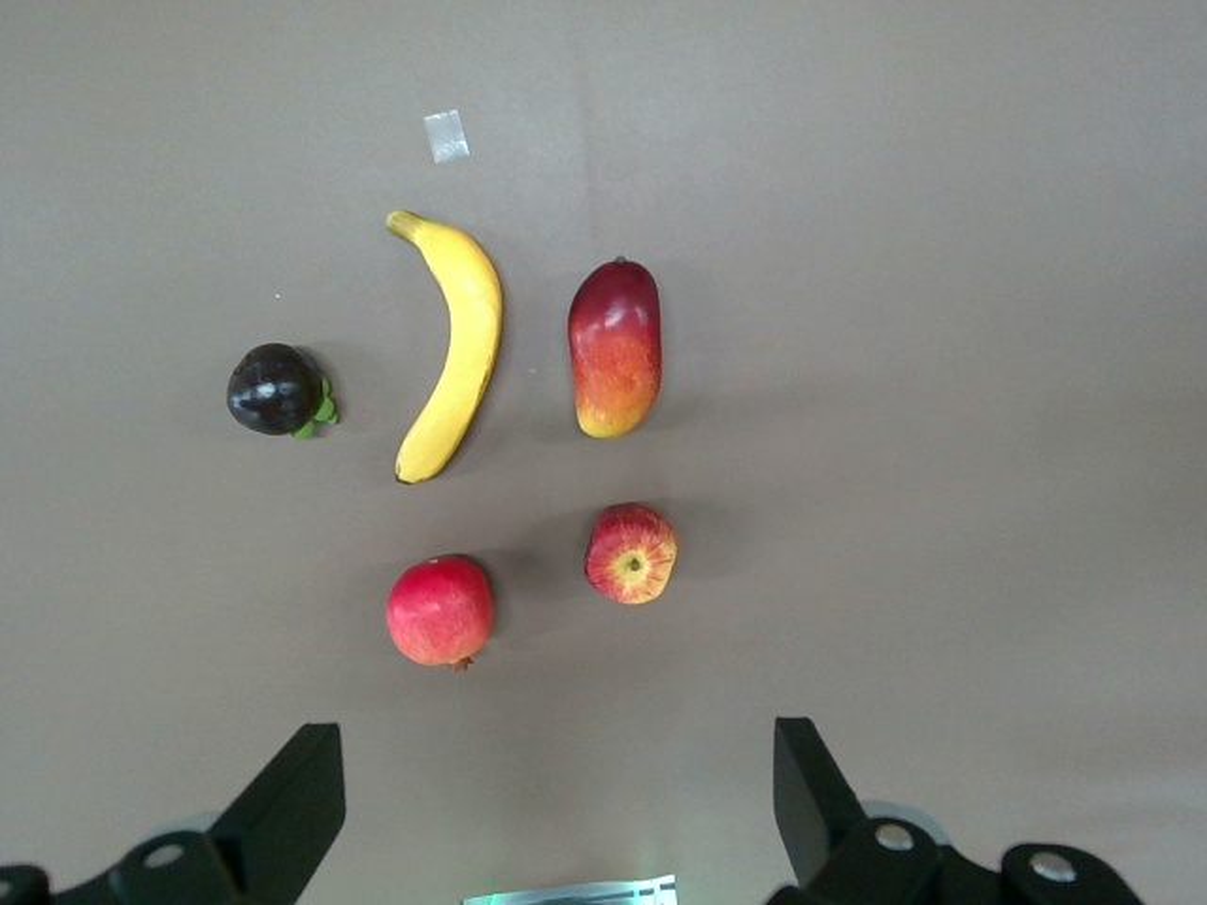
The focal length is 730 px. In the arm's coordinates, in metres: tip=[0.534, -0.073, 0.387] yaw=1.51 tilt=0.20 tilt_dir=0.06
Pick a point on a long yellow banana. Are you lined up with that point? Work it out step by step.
Long yellow banana: at (453, 349)
Going straight down, the gripper lands at: (581, 407)
Gap right in the image ≈ -0.086 m
Gap up in the image ≈ 0.041 m
Image right, in the arm's axes = (cos(yaw), sin(yaw)) = (cos(1.51), sin(1.51)) = (0.061, 0.998)
Image up, in the arm's axes = (-sin(yaw), cos(yaw)) = (-0.998, 0.061)
Move = gap right × image right + gap up × image up = -0.086 × (0.061, 0.998) + 0.041 × (-0.998, 0.061) = (-0.046, -0.083) m
Target = tip + move = (0.534, -0.073) + (-0.046, -0.083) = (0.488, -0.156) m
Distance to move = √((-0.046)² + (-0.083)²) = 0.095 m
Lined up (within 0.02 m)? 0.095 ≥ 0.02, so no
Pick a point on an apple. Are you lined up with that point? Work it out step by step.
Apple: at (632, 551)
Going straight down, the gripper lands at: (581, 407)
Gap right in the image ≈ 0.033 m
Gap up in the image ≈ -0.101 m
Image right, in the arm's axes = (cos(yaw), sin(yaw)) = (cos(1.51), sin(1.51)) = (0.061, 0.998)
Image up, in the arm's axes = (-sin(yaw), cos(yaw)) = (-0.998, 0.061)
Move = gap right × image right + gap up × image up = 0.033 × (0.061, 0.998) + (-0.101) × (-0.998, 0.061) = (0.103, 0.027) m
Target = tip + move = (0.534, -0.073) + (0.103, 0.027) = (0.637, -0.046) m
Distance to move = √(0.103² + 0.027²) = 0.106 m
Lined up (within 0.02 m)? 0.106 ≥ 0.02, so no
